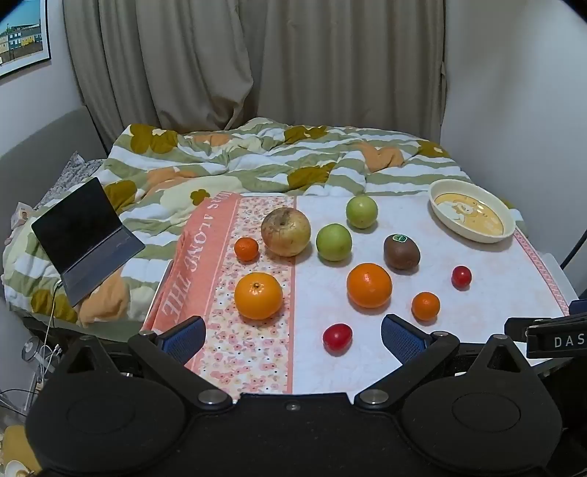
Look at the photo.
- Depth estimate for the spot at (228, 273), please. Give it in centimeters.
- approximately 39.2 centimeters
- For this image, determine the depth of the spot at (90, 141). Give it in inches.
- approximately 47.4 inches
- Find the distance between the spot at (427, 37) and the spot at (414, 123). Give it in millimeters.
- approximately 583 millimeters
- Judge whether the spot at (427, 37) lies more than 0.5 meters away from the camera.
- yes
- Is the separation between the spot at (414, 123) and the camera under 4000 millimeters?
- yes
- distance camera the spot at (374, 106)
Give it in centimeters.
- approximately 140.8 centimeters
